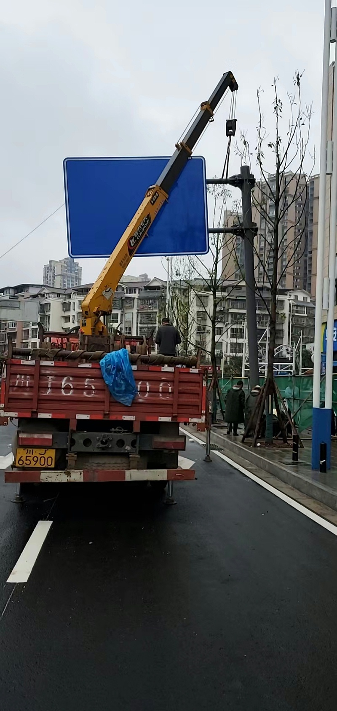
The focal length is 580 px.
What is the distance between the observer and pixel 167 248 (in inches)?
428

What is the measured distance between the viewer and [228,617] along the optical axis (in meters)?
4.03

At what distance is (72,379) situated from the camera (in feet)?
20.9

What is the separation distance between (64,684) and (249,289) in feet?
42.0

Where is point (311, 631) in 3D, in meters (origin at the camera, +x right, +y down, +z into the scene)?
(0.95, 1.84, 3.87)

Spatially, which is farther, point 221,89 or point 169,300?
point 169,300

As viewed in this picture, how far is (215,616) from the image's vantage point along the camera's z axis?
4.04m

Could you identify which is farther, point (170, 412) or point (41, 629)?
point (170, 412)

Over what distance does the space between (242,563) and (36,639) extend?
2198mm

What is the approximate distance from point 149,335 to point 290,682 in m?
8.57

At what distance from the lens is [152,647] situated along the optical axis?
3.53 meters

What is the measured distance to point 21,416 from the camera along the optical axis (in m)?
6.21

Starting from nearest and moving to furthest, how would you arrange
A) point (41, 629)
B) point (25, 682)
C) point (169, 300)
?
1. point (25, 682)
2. point (41, 629)
3. point (169, 300)

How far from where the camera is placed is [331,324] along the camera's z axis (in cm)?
958

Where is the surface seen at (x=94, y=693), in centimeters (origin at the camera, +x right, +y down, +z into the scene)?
(-39, 177, 304)

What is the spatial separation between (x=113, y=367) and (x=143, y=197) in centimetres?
577

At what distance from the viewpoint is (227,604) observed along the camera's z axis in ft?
14.0

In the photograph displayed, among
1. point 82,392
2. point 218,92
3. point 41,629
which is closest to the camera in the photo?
point 41,629

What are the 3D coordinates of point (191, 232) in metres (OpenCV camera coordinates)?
(0.44, -2.31, 10.86)

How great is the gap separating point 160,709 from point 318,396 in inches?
300

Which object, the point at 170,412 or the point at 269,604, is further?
the point at 170,412

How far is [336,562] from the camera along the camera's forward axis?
5.35m

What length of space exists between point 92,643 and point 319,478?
5.96 m
